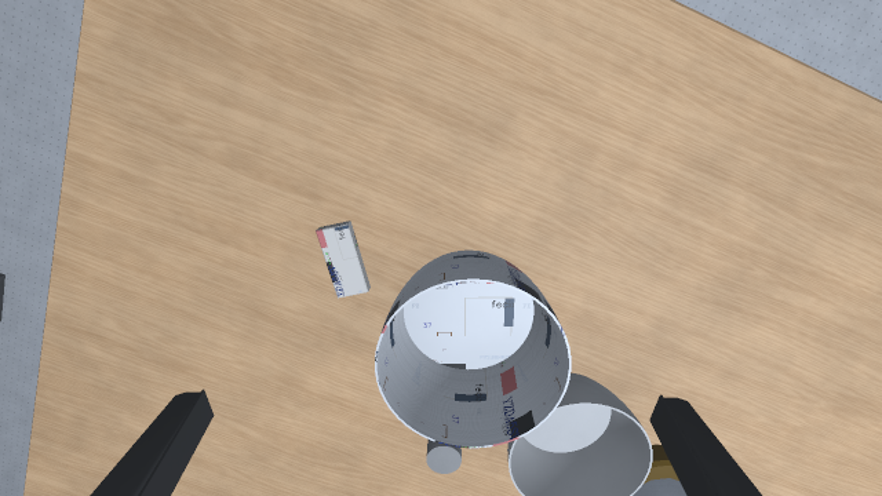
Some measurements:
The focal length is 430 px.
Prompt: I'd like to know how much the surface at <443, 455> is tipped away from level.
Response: 0°

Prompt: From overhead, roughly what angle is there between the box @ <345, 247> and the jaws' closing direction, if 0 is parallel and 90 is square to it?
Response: 76°

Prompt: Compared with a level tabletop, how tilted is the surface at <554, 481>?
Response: 78°

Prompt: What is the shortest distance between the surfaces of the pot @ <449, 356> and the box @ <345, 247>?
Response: 2.4 centimetres

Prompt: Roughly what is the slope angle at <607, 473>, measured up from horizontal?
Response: 78°

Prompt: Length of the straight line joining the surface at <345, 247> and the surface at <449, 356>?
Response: 12.1 centimetres

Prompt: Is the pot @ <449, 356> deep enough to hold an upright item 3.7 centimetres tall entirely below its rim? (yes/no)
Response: yes

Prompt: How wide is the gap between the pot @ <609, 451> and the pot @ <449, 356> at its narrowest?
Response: 1.3 centimetres

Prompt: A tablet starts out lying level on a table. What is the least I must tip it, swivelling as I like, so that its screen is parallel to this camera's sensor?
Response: 18°

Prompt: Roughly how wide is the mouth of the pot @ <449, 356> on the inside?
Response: 11.7 centimetres

